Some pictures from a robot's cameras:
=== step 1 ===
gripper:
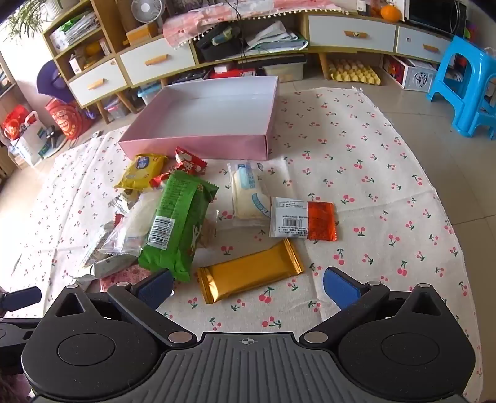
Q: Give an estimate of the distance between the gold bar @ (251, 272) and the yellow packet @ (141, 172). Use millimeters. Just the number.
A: 211
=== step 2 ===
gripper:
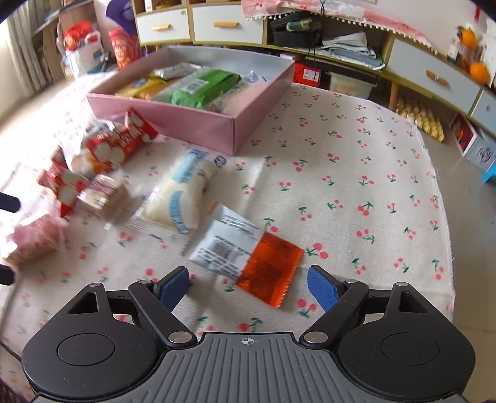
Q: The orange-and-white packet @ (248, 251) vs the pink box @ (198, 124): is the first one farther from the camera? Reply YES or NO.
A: NO
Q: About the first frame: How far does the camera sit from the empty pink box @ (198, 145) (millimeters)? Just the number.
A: 318
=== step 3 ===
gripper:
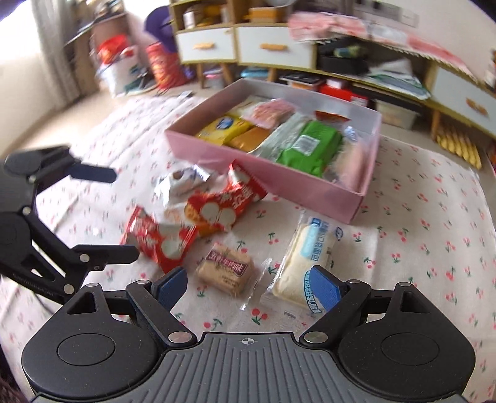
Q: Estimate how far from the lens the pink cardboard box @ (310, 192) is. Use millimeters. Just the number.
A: 223
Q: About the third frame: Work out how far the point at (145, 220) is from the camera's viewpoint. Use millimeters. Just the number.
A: 202
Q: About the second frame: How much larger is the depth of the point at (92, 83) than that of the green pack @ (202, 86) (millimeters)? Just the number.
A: 157
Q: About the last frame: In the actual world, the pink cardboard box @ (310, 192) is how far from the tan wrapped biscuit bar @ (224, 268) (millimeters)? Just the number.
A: 110
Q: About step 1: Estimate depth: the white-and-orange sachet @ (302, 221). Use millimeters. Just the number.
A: 242
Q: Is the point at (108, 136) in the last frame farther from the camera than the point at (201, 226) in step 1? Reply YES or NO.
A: YES
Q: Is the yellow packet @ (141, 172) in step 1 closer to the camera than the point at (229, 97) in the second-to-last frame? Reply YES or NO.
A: NO
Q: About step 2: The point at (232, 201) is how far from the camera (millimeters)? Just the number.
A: 194
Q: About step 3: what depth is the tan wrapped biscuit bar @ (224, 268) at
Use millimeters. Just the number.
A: 187
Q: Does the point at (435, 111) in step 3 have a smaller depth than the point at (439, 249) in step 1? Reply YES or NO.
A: NO
